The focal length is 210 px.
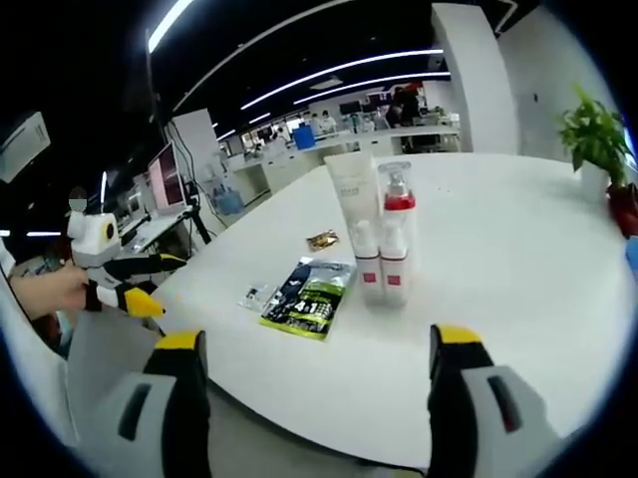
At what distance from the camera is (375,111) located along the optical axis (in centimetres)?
412.6

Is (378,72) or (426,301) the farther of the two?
(378,72)

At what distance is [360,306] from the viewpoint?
0.269m

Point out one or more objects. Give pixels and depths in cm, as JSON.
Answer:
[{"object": "tube", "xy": [353, 199], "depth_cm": 24.8}, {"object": "red-collared bottle", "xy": [398, 214], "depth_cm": 21.9}]

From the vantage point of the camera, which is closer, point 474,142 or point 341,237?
point 341,237

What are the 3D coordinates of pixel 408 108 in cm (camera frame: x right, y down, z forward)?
(177.0, -253.1, 321.9)

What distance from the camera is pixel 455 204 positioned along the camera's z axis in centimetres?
42.1

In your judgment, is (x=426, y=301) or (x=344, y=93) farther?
(x=344, y=93)

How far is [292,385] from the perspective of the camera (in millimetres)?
189

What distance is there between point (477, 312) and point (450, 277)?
0.243 ft

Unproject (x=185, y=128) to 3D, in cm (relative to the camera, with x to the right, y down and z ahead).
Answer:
(-287.2, -239.0, 346.1)

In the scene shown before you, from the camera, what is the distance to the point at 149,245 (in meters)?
0.475

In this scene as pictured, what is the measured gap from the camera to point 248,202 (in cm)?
379.7

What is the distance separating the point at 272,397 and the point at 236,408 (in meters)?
0.053

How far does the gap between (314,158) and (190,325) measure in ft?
9.539

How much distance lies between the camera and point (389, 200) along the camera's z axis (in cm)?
22.5

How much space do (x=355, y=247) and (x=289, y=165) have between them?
2.825m

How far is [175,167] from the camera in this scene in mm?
544
